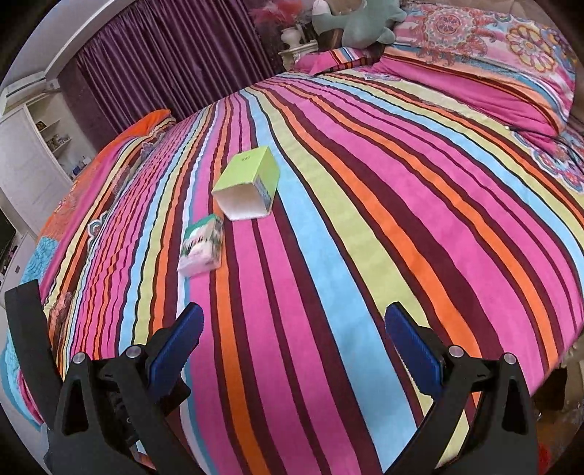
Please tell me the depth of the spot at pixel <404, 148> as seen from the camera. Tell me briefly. It's about 256 mm away.
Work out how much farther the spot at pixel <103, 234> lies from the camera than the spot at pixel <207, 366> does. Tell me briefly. Roughly 300 mm.
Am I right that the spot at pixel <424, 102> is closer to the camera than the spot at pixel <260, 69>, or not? Yes
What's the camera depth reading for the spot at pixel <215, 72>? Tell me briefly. 1948 mm or so.
